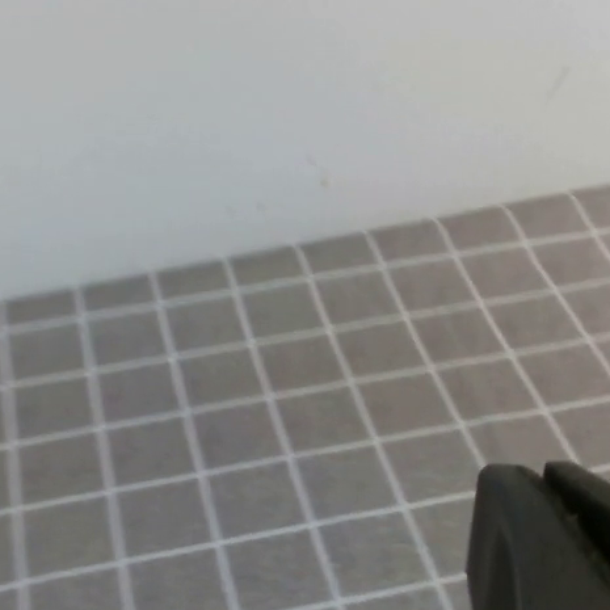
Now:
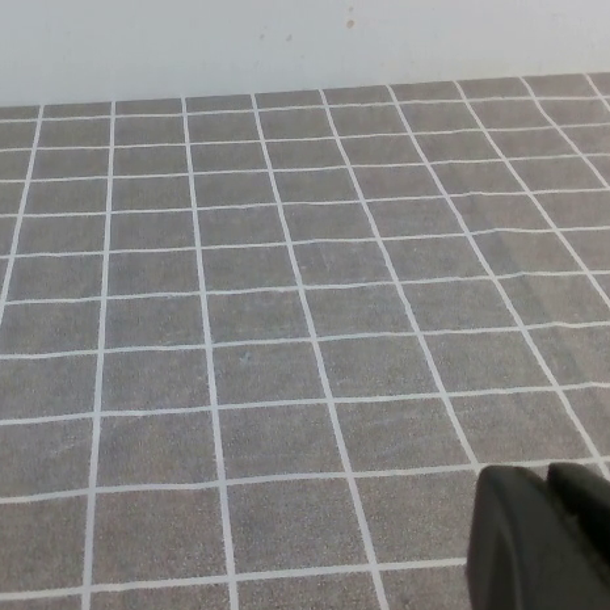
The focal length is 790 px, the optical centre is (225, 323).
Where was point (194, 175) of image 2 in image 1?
[179, 402]
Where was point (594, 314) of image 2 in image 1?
out of view
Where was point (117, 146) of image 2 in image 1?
[90, 360]
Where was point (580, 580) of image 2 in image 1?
on the gripper
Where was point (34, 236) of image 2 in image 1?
[18, 528]
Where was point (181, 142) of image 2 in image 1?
[159, 347]
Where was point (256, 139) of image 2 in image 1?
[238, 335]
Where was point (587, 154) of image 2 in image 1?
[587, 328]
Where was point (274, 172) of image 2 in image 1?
[264, 390]
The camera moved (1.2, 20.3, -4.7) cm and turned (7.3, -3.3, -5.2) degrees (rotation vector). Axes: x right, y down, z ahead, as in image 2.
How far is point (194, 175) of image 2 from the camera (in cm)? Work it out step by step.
Same point in image 1: (179, 402)
Lens distortion: small
With the camera's turn undone = (179, 402) rotated by (-7.3, 3.3, 5.2) degrees = (212, 503)
Disparity in y = 503 - 175 = 328 px
Pixels from centre = 503 - 323 = 180 px
Depth = (focal length · move down - pixels from centre · move ahead) / disparity = (790 · 20.3 - 180 · (-4.7)) / 328 = (16037 - (-846)) / 328 = 16883 / 328 = 51.5 cm
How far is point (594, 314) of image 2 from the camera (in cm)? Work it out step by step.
Same point in image 1: out of view, so can't triangulate
Estimated depth ≈ 40.3 cm
